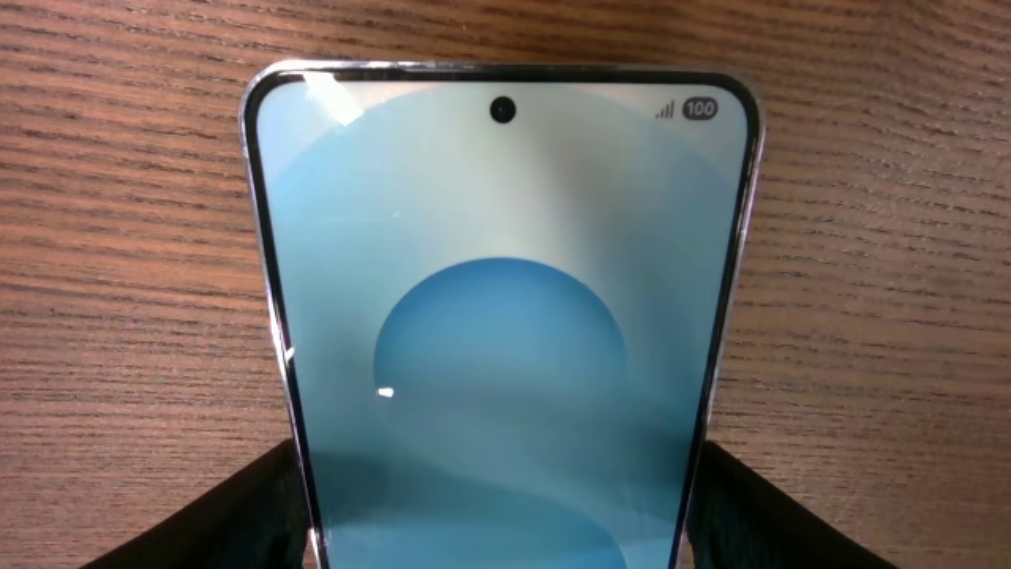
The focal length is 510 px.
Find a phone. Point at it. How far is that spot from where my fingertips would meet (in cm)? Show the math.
Where the fingertips would meet: at (501, 467), depth ≈ 9.5 cm
Phone: at (503, 204), depth ≈ 7.5 cm
Forward = object depth - fingertip depth = 7.5 - 9.5 = -2.0 cm
Right of the fingertips ≈ 0.1 cm
Down from the fingertips ≈ -4.6 cm
Straight-line distance = √(forward² + right² + down²) = √((-2.0)² + 0.1² + (-4.6)²) = 5.0 cm
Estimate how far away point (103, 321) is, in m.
0.089
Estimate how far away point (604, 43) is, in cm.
7.9
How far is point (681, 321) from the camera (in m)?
0.083
